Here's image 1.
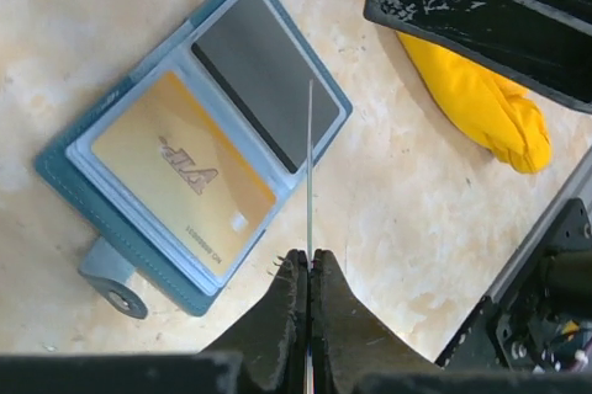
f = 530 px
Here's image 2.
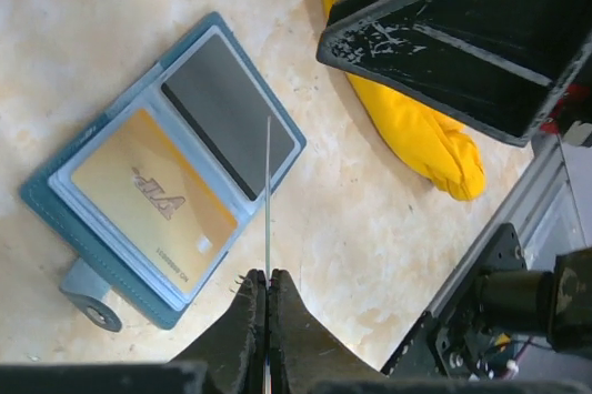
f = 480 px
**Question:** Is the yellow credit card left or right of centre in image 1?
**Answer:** Left.

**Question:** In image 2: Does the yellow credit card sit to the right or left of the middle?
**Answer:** Left.

